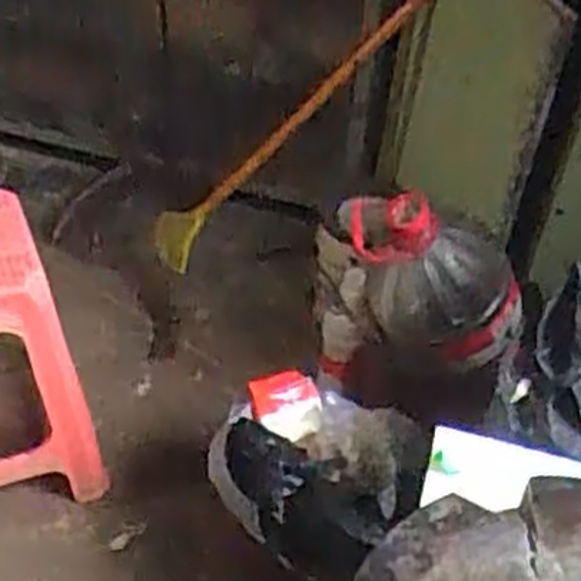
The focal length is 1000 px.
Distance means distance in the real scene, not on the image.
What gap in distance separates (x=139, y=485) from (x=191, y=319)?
1.230ft

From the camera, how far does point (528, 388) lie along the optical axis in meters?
1.280

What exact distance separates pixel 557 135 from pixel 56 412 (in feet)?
2.992

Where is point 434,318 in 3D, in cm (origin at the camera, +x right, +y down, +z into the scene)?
(22.8, 4.5, 159.0)

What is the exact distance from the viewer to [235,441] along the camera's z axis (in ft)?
4.775

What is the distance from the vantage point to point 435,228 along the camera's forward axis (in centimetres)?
145.3

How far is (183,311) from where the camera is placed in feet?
6.535

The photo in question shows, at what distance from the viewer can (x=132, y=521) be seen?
1.685 meters

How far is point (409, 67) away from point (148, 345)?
0.727m

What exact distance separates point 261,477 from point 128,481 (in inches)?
16.67

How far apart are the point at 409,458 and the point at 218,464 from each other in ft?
0.937

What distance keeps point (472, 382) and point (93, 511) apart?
67.5 cm

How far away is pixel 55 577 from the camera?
1565 millimetres

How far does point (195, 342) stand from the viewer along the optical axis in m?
1.954

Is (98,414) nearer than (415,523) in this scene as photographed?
No

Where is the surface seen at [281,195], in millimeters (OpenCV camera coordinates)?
(-21, -216, 2342)

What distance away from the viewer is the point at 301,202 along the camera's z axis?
234.4 centimetres

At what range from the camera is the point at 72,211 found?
2.339m

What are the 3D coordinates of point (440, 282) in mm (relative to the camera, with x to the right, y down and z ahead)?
(227, -11, 1528)
